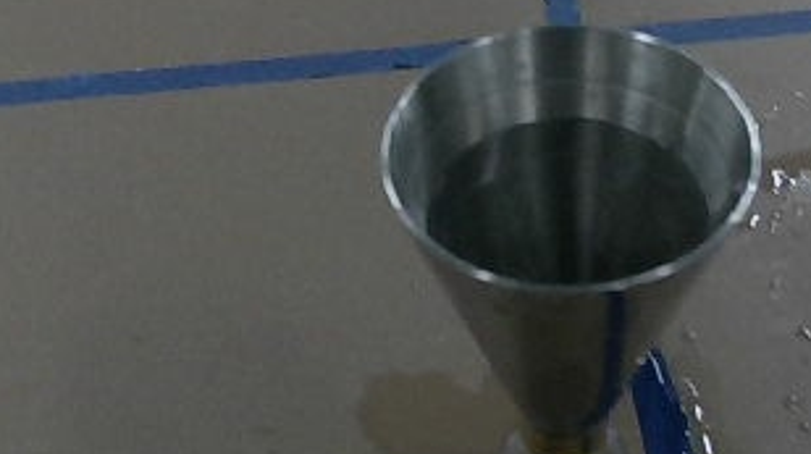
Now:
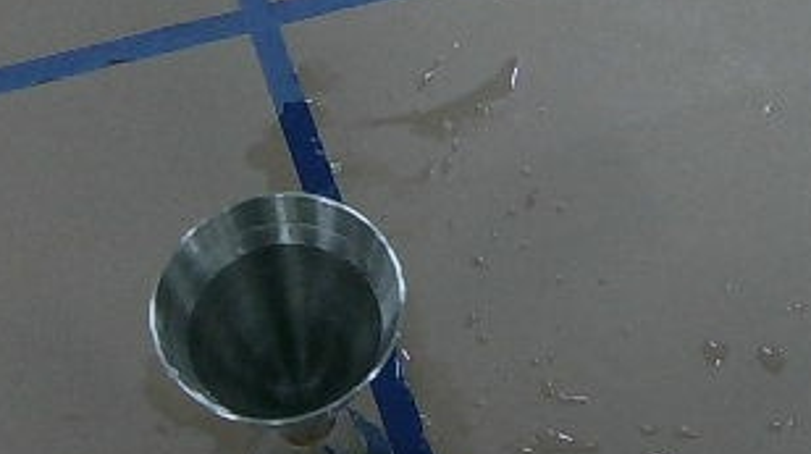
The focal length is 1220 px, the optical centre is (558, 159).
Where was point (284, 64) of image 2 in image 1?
hidden
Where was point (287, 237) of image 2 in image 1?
[590, 107]
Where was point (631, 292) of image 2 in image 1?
out of view
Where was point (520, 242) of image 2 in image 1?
out of view
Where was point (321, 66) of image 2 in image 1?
hidden
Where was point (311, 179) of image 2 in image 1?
hidden
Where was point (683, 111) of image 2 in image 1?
out of view
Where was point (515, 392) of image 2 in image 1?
out of view
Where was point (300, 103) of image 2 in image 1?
hidden
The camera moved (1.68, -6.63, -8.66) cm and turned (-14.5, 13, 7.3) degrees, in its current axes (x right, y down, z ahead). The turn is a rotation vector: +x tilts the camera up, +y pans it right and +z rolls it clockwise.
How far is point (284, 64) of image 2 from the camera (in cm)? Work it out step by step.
Match in image 1: hidden, so can't triangulate
Estimated depth ≈ 39.9 cm
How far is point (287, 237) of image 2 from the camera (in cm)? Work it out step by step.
Match in image 1: (590, 107)
Lens distortion: small
Without the rotation = (590, 107) rotated by (14.5, -13, -7.3) degrees = (276, -203)
Shift in y = -203 - 237 = -440 px
Pixels from centre = -203 - 159 = -362 px
Depth = (focal length * move down - pixels from centre * move ahead) / shift = (1220 * (-6.63) - (-362) * (-8.66)) / (-440) = (-8088.6 - 3134.92) / (-440) = -11223.52 / (-440) = 25.5 cm
